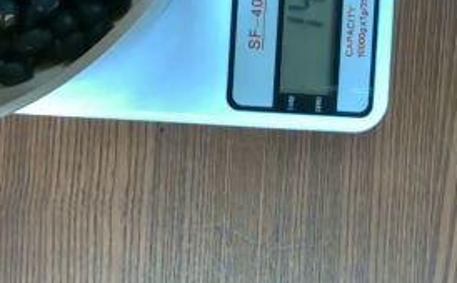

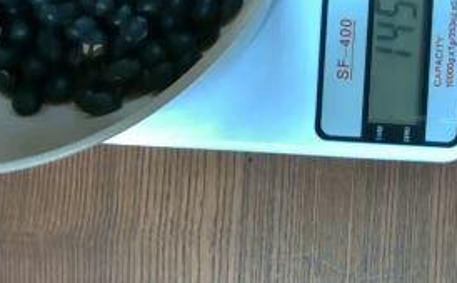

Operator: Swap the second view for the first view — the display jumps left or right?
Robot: Left
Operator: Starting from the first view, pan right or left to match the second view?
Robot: Left
